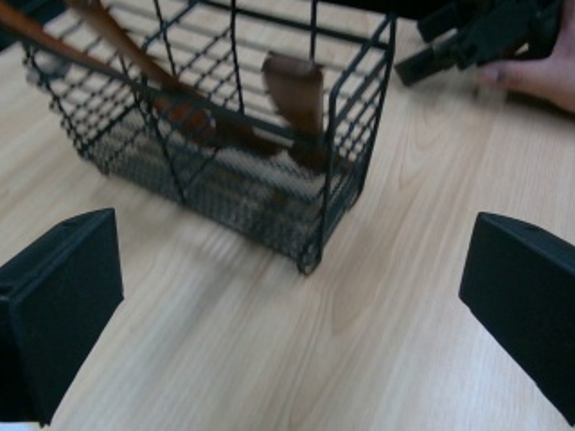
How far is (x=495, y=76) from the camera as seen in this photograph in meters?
0.34

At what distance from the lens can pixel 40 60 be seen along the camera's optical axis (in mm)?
421

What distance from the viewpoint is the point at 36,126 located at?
13.79 inches

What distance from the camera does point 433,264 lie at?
10.43 inches

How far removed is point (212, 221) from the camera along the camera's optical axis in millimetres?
284

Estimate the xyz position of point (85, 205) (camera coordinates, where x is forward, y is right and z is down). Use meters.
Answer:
(0.294, -0.159, -0.008)

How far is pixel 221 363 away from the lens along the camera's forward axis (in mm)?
224

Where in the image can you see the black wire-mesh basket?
(234,135)

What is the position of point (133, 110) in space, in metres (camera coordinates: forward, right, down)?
(0.353, -0.144, -0.098)

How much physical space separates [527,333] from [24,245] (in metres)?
0.31

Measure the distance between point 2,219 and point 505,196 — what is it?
38.3cm

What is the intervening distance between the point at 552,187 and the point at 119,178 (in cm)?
33.4

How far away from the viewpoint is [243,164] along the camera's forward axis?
316mm

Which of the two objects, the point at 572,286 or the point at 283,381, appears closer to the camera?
the point at 572,286

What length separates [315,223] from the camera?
0.28 metres

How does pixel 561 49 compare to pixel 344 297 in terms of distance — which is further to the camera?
pixel 561 49

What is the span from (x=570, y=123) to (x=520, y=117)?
38 mm

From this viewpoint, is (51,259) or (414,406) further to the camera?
(414,406)
